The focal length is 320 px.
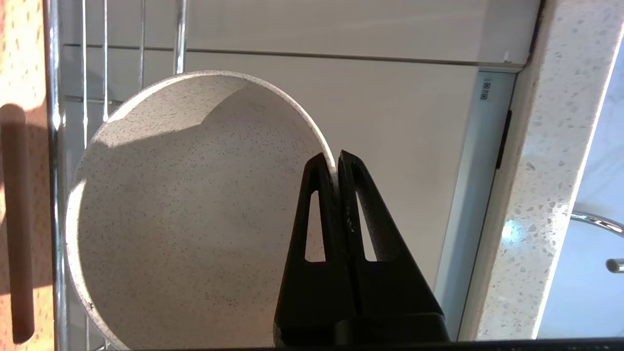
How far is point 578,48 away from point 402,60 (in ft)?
0.39

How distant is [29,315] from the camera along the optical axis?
0.496 ft

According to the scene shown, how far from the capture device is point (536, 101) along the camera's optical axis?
0.729ft

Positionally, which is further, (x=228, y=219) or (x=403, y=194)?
(x=403, y=194)

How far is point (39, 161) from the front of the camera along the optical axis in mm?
144

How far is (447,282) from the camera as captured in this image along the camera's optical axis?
0.32 metres

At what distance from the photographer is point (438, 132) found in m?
0.26

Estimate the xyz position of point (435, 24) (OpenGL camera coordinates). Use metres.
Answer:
(0.101, 0.124, -0.253)

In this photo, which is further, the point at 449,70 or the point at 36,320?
the point at 449,70

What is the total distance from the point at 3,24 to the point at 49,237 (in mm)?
95

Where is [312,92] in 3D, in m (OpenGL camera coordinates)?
(0.001, 0.079, -0.291)

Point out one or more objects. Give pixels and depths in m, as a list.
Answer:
- cream-white bowl (195, 214): 0.176 m

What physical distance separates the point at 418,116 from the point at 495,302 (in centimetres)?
16.4

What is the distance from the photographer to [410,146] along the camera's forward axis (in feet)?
0.89

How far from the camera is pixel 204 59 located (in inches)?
12.74

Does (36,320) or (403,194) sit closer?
(36,320)

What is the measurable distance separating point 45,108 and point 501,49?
296mm

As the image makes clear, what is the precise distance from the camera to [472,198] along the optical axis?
300 mm
